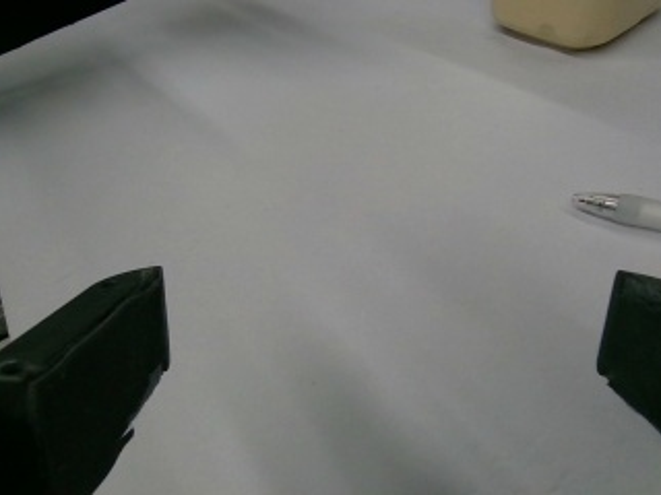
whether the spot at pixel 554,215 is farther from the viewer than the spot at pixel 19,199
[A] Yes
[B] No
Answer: B
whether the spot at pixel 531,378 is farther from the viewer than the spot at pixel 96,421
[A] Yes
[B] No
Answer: A
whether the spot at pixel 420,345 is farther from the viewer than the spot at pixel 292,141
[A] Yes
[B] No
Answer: B
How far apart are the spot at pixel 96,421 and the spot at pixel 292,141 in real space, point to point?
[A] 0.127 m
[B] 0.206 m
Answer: B
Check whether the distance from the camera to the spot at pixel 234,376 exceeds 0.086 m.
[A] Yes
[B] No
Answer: A
